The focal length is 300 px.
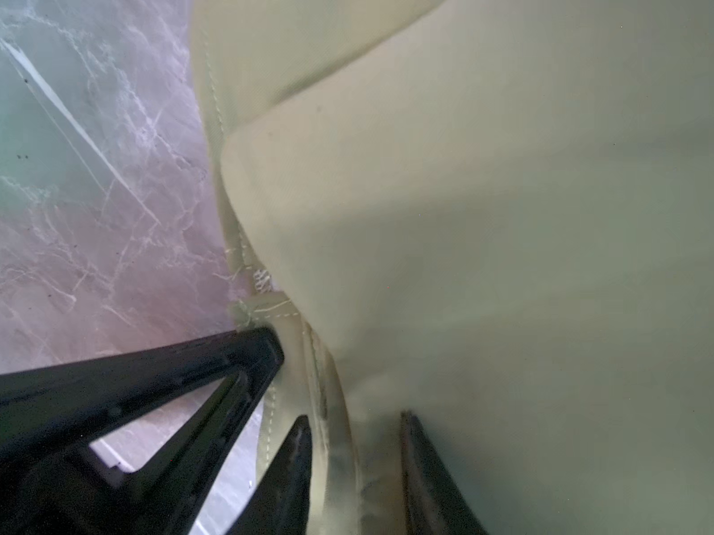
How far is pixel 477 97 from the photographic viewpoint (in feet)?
0.28

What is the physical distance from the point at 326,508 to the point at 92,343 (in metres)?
0.14

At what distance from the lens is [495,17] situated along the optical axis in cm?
8.4

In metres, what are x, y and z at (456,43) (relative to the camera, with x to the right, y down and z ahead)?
(0.029, -0.062, 0.087)

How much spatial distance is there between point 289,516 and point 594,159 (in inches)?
4.43

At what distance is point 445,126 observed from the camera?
0.295 feet

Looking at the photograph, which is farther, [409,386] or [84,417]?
[409,386]

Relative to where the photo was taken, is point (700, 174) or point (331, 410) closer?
point (700, 174)

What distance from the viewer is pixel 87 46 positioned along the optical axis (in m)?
0.14

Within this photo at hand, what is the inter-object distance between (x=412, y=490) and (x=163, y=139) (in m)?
0.15

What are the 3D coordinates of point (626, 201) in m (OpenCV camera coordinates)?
(0.071, -0.016, 0.079)

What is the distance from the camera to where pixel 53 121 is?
0.15m

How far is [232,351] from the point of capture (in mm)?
98

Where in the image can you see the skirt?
(541, 232)

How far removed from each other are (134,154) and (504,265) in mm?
158

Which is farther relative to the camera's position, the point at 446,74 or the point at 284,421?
the point at 284,421

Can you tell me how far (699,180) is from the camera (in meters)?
0.07

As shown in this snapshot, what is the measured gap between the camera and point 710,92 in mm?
73
